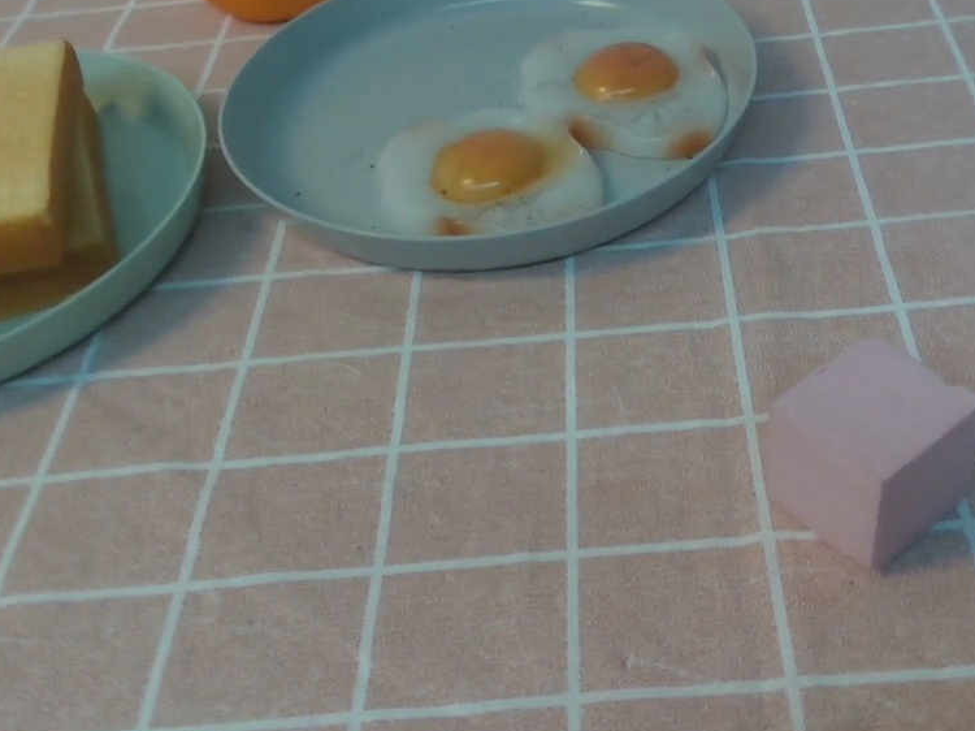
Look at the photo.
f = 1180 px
Camera distance of the pink block at (871, 449) (cm)? Answer in JSON. Answer: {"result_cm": 25.7}
Exceeds 2 centimeters in width: the pink block at (871, 449)? Answer in JSON. Answer: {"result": true}
